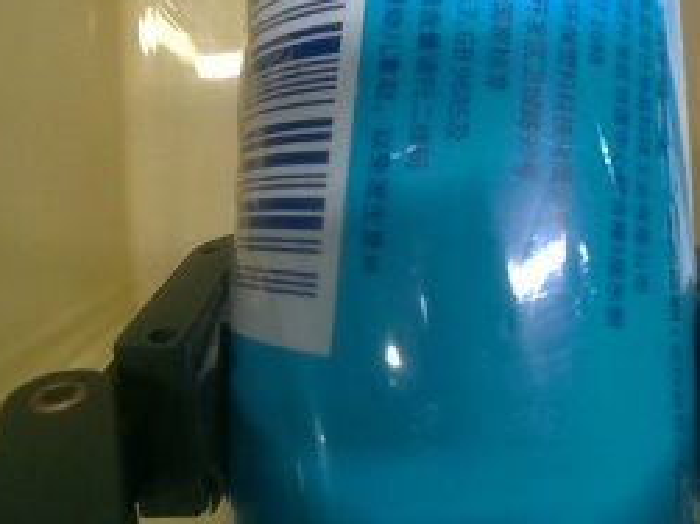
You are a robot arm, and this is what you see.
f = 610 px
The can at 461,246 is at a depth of six centimetres.
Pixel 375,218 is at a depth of six centimetres.
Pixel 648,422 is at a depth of six centimetres.
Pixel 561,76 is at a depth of six centimetres.
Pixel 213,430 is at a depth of eight centimetres.
